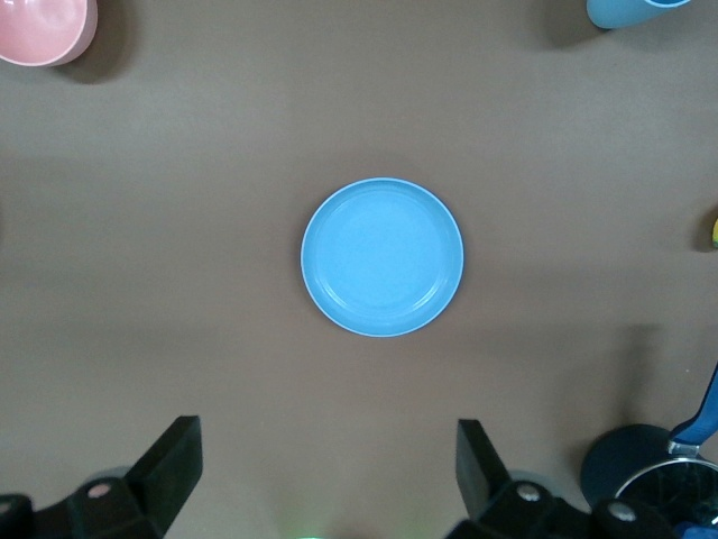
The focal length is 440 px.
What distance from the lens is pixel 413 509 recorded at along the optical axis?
25.04 inches

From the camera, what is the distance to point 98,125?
1.712 ft

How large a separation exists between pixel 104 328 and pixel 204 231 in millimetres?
196

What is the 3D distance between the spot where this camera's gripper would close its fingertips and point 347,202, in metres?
0.40

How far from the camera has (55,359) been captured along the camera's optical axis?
1.937ft

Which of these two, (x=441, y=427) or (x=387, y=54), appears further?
(x=441, y=427)

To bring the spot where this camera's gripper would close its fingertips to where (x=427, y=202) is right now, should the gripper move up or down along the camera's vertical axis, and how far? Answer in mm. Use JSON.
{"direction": "up", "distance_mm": 143}

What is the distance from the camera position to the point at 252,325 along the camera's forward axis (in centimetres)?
57.6

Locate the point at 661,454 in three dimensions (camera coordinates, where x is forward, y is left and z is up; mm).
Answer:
(530, -369, -226)

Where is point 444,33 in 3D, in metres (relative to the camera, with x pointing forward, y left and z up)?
(0.496, -0.095, 0.274)

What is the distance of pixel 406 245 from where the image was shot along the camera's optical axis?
543mm

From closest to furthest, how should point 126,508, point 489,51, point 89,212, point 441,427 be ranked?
point 126,508 → point 489,51 → point 89,212 → point 441,427

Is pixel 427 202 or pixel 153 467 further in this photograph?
pixel 427 202

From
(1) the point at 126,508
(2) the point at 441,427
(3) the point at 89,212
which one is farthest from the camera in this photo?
(2) the point at 441,427

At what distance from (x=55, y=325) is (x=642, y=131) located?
789 mm

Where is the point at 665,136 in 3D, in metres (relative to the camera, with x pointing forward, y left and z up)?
(0.517, -0.366, 0.162)

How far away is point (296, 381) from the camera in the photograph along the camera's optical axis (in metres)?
0.59

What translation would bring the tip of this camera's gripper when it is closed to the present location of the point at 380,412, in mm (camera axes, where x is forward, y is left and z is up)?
(438, -37, -136)

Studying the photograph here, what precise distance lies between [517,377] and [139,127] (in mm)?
581

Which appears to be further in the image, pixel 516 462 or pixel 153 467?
pixel 516 462

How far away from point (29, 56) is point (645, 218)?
0.76 meters

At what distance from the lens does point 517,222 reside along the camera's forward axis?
0.54 meters

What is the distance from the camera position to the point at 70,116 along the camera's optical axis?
52.0 centimetres

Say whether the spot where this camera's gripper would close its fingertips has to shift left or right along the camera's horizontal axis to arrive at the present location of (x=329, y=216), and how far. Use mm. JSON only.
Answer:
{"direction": "left", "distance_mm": 29}

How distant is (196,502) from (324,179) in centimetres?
50.8

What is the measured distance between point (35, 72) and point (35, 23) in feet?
0.17

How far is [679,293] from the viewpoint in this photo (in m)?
0.56
